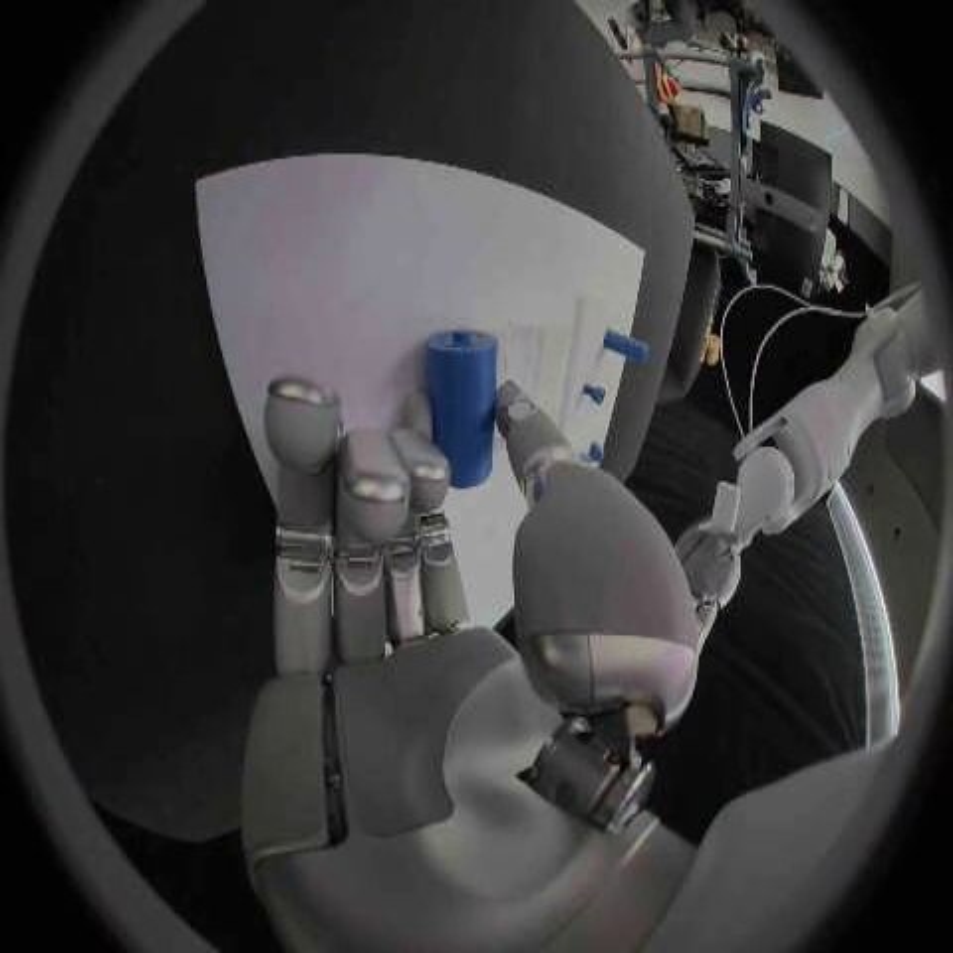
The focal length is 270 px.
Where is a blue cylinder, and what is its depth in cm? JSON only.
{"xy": [461, 366], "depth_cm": 10.3}
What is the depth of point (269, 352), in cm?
7.7
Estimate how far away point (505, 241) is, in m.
0.12
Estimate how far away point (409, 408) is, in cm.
12.4
